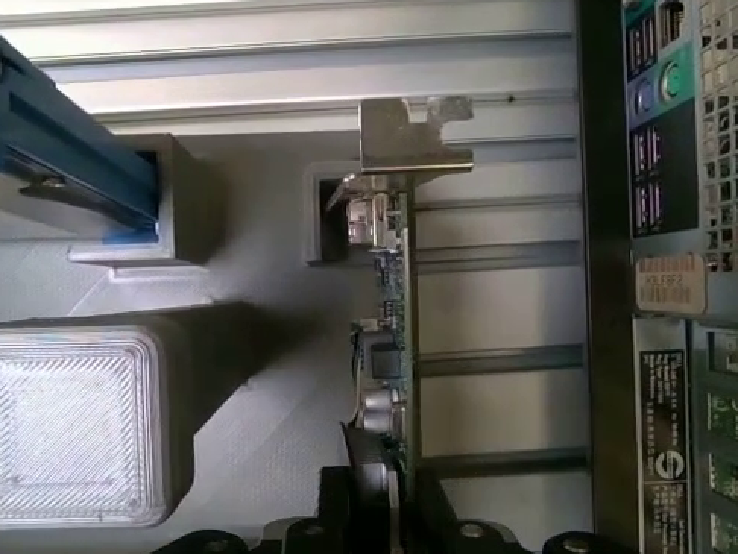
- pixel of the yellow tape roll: Not visible
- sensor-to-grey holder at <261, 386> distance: 219 mm
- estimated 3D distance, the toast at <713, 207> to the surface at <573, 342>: Can't see any toast
